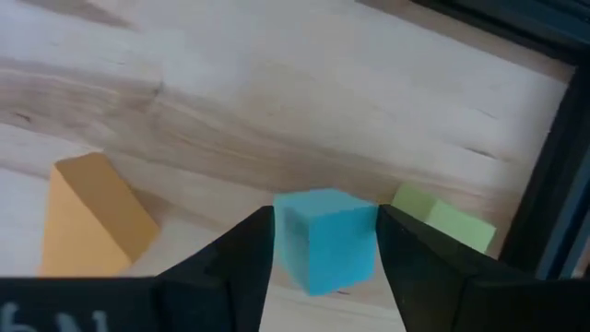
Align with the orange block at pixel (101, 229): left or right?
Left, no doubt.
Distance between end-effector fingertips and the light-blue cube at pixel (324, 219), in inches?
About 0.4 inches from the light-blue cube at pixel (324, 219).
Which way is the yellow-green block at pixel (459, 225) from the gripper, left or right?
My answer: right.
